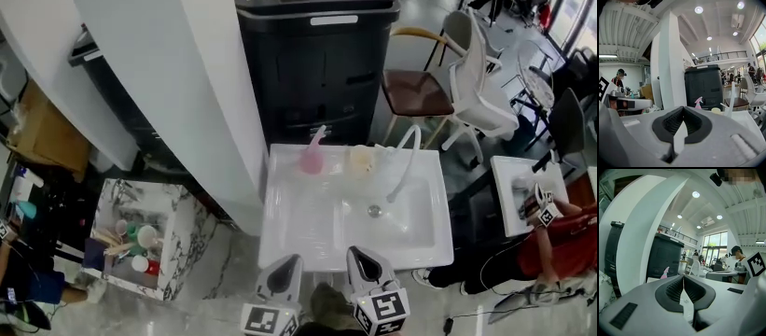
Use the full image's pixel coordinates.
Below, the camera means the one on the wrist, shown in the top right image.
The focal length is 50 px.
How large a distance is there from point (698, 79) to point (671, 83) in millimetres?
374

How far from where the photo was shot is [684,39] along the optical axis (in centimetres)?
375.6

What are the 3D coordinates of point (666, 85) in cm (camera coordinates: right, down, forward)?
(-16.7, 2.6, 50.6)

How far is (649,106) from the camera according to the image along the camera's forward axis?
0.372ft

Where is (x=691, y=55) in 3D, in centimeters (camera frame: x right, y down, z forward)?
(116.7, -344.3, 561.9)

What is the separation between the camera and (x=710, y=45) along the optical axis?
4169mm

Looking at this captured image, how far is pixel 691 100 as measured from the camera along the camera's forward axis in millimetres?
702

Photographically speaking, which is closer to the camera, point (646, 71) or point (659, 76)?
point (659, 76)

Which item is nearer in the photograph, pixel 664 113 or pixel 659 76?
pixel 664 113

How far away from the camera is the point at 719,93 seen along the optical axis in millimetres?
570

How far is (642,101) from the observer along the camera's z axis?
0.332 feet

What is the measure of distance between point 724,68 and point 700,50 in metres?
3.50

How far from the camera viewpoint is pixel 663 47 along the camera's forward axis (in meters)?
0.48

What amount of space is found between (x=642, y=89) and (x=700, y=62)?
5822 millimetres

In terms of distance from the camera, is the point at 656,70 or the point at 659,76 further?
the point at 656,70

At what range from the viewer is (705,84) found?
24.34 inches

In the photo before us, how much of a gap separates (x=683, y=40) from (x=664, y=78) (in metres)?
5.28
